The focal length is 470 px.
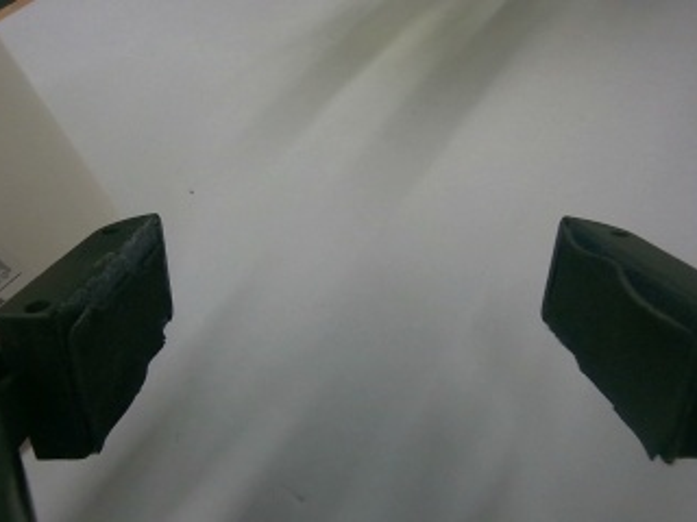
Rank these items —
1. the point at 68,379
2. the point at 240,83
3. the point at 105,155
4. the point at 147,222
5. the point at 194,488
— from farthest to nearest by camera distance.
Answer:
the point at 240,83 → the point at 105,155 → the point at 194,488 → the point at 147,222 → the point at 68,379

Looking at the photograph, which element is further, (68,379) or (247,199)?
(247,199)

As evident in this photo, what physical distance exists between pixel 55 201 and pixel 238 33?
20.4 cm

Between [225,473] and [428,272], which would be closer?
[225,473]

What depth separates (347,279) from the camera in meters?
0.15

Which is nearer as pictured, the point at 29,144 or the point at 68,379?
the point at 68,379

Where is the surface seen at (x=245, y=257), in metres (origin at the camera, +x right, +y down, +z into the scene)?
(-0.036, -0.001, 0.164)

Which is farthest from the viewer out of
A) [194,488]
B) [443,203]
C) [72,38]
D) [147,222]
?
[72,38]

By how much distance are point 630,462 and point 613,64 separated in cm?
16.6

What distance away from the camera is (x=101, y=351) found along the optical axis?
0.233 ft

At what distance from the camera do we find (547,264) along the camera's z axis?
14.5 cm

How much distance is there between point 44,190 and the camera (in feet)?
0.34

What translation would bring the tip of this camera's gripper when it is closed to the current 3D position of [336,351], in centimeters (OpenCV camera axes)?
(-0.8, 2.4, 2.5)

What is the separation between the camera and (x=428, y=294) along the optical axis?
0.14 metres

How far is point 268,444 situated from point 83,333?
0.228 ft

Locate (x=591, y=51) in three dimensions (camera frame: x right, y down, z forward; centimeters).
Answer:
(10.6, -9.2, 21.1)

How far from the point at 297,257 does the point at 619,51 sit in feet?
0.55

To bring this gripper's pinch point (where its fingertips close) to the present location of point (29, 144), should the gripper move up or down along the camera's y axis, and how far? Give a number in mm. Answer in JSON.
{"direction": "up", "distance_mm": 28}

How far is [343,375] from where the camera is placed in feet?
0.43

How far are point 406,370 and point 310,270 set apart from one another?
0.05 metres

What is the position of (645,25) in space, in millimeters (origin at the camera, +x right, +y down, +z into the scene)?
(133, -106, 217)

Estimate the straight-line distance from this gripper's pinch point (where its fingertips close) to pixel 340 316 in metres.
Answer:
0.04

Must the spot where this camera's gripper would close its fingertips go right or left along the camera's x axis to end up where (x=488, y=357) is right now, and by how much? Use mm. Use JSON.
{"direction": "right", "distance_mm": 33}

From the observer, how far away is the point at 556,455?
4.40 inches

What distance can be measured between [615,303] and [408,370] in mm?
62

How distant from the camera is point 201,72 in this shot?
0.822ft

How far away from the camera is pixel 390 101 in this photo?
0.687 ft
